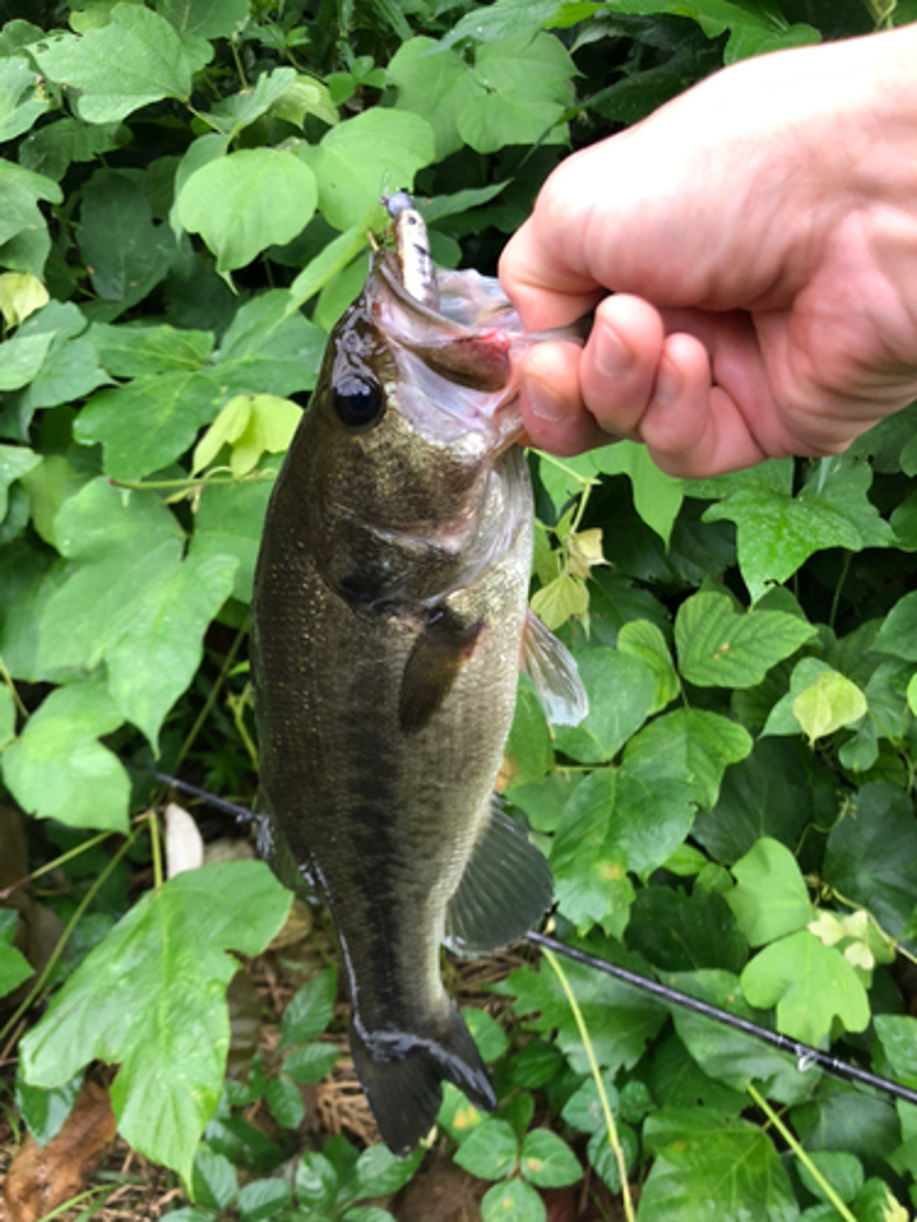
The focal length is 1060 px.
The camera depth at the green leaf at (162,1005) is 313 mm.
The vector from the green leaf at (162,1005) to point (157,186) has a length of 292 mm.
From the viewpoint of this photo, the tail fin at (416,1079) is 310 mm away.
In this image, the depth of point (157,186) is roughly 402 mm.
The distance of the tail fin at (416,1079) from point (622,367) is about 221 mm.
From the look of it, point (622,367) is 189 mm from the camera.
The real-world distance between point (387,602) and point (570,485) is approximately 86 mm.
